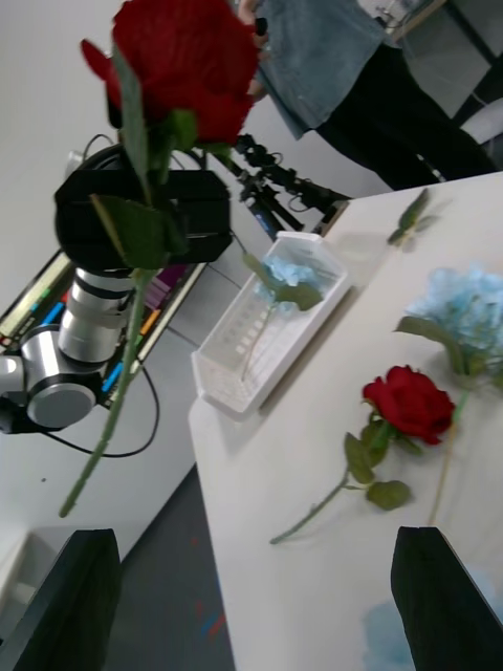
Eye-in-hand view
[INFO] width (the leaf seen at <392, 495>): 30 millimeters
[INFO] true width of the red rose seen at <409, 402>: 75 millimeters
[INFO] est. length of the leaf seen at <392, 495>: 45 millimeters
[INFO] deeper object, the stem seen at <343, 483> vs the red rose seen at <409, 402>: The stem
